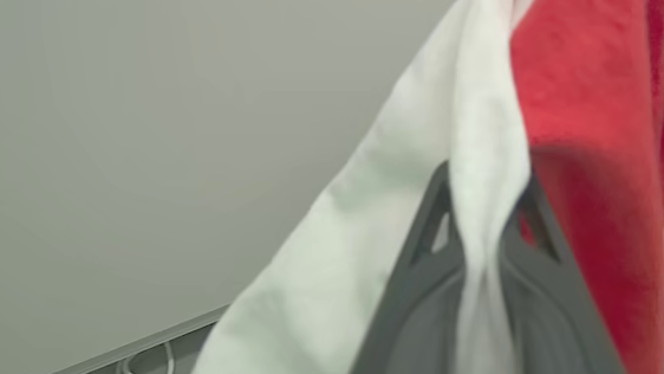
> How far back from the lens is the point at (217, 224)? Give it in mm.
742
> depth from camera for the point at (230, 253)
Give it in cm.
77.4
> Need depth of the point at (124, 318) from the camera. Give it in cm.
76.3
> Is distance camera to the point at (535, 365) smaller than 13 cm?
Yep
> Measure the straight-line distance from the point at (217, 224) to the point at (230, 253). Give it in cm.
5.1
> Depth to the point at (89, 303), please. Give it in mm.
734
